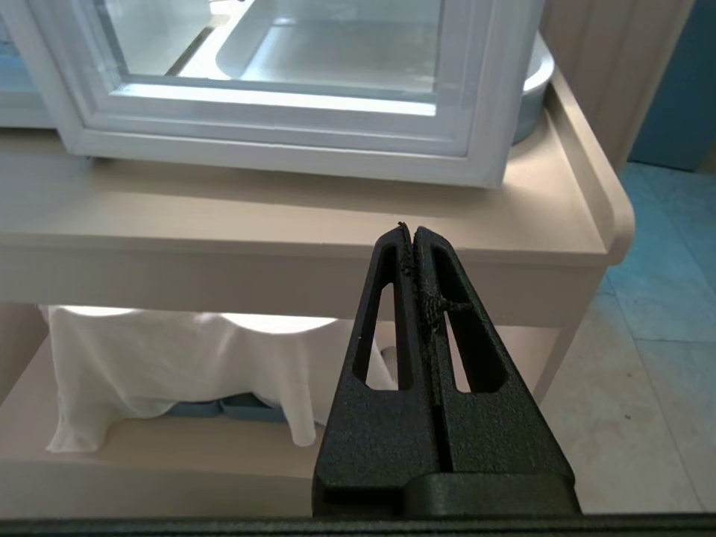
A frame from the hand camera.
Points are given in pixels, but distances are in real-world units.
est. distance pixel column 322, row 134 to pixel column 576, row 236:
213 millimeters
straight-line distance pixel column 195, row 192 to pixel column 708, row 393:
1379 millimeters
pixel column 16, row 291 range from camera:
452 millimeters
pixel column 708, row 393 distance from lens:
1230 millimeters
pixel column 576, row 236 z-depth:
375 millimeters
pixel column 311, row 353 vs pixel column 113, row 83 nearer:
pixel column 113, row 83
